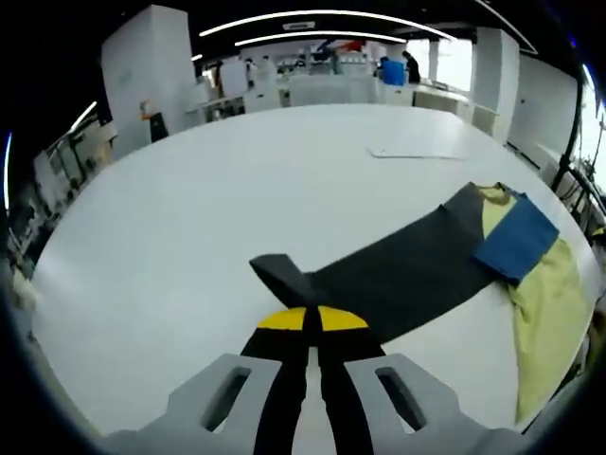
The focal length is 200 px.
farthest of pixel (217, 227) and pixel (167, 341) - Pixel (217, 227).
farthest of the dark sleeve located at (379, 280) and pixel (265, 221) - Pixel (265, 221).
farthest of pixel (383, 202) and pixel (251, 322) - Pixel (383, 202).
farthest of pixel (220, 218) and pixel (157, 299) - Pixel (220, 218).
